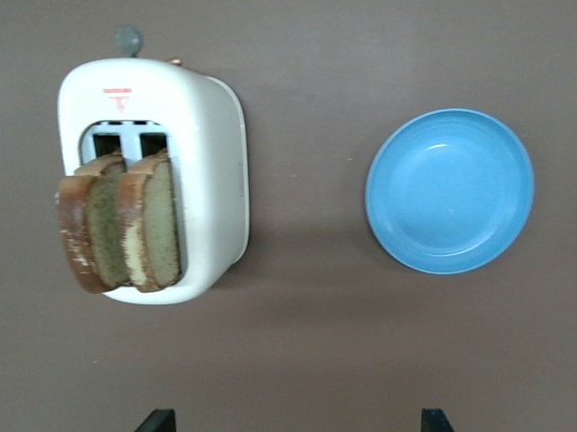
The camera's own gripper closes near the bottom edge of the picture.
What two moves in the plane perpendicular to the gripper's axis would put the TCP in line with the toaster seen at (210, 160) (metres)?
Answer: 0.096 m to the left / 0.135 m up
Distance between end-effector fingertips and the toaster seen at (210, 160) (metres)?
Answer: about 0.281 m
